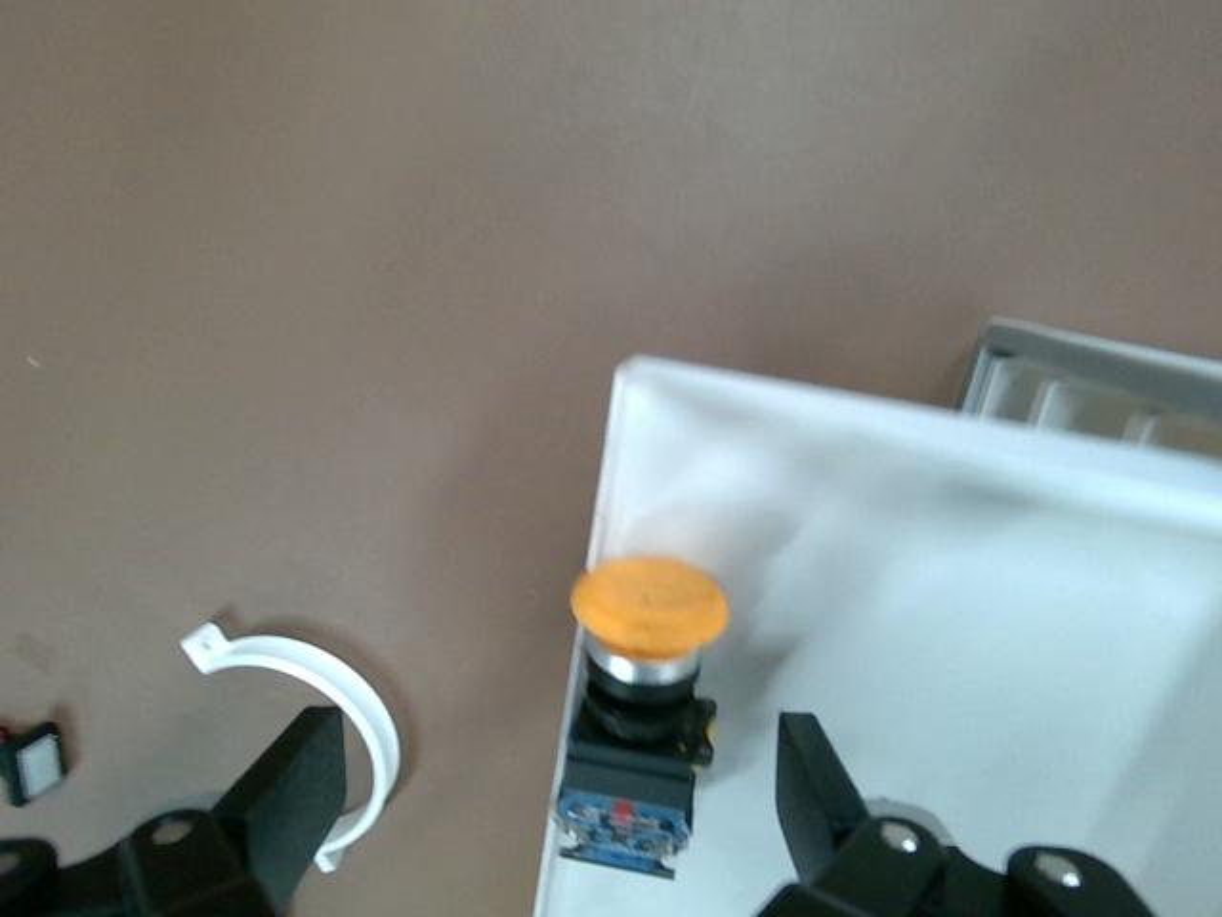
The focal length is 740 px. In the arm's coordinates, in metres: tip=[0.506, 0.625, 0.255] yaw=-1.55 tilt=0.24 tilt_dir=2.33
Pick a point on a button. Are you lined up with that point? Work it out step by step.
Button: pixel (650, 612)
Going straight down, the gripper lands at: (587, 676)
Error right in the image: about 0.015 m
Error up in the image: about 0.018 m
Image right, in the arm's axes = (cos(yaw), sin(yaw)) = (cos(-1.55), sin(-1.55)) = (0.021, -1.000)
Image up, in the arm's axes = (-sin(yaw), cos(yaw)) = (1.000, 0.021)
Move = error right * image right + error up * image up = 0.015 * (0.021, -1.000) + 0.018 * (1.000, 0.021) = (0.018, -0.015) m
New position = tip + move = (0.506, 0.625) + (0.018, -0.015) = (0.524, 0.610) m
Length of the move = sqrt(0.018^2 + (-0.015)^2) = 0.023 m
Lined up (within 0.02 m)? 0.023 >= 0.02, so no
